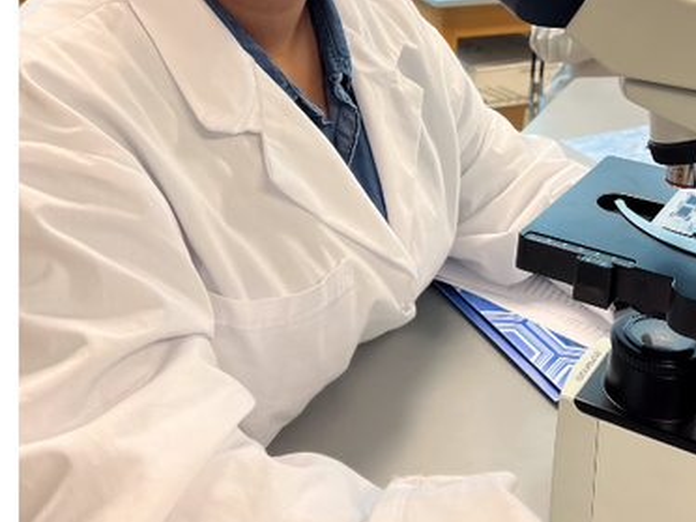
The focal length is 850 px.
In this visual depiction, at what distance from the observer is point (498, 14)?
3.12 m

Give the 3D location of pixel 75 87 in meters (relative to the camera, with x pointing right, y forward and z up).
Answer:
(-0.26, 0.85, 0.17)

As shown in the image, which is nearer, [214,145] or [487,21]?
[214,145]

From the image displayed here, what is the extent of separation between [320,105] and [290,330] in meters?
0.34

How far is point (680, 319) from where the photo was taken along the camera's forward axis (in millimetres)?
707

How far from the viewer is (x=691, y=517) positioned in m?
0.74

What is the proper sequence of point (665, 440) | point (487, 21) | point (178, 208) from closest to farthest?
point (665, 440) → point (178, 208) → point (487, 21)

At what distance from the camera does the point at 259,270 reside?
3.14 ft

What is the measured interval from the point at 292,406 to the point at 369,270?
18cm

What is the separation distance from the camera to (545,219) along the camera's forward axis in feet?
2.76

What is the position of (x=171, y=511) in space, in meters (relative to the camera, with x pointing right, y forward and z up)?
(-0.13, 0.71, -0.19)

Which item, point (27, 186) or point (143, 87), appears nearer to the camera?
point (27, 186)

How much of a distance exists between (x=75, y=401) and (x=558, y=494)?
17.2 inches

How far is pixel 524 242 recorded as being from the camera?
802 millimetres

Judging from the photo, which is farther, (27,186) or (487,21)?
(487,21)

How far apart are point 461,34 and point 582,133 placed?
148 centimetres

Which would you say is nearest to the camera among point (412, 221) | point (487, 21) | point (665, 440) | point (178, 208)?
point (665, 440)

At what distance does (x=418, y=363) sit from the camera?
3.54 ft

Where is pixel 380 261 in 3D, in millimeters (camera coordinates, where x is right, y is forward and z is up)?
(40, 1034, 0)

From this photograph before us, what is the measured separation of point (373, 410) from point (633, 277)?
0.38 metres

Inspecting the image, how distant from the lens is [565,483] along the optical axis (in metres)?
0.80

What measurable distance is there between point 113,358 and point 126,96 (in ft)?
0.95

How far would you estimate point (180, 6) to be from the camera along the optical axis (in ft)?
3.13
